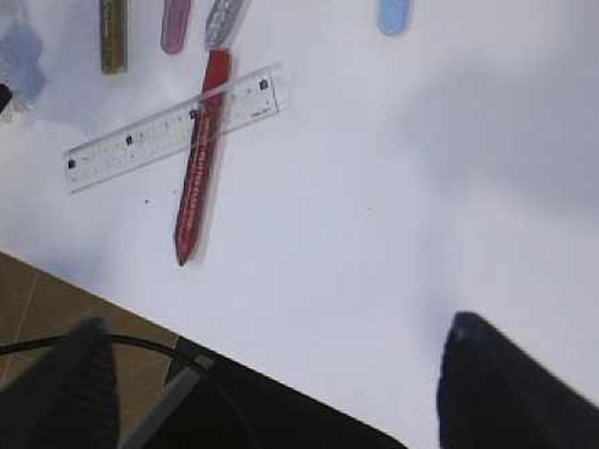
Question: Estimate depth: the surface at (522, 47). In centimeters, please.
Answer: 34.7cm

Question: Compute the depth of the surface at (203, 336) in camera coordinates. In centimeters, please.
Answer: 40.1cm

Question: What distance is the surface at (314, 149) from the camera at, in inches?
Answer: 15.1in

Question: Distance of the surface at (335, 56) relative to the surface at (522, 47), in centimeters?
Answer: 10.0cm

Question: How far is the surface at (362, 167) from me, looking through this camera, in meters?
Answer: 0.372m

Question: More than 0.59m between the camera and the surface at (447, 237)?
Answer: no

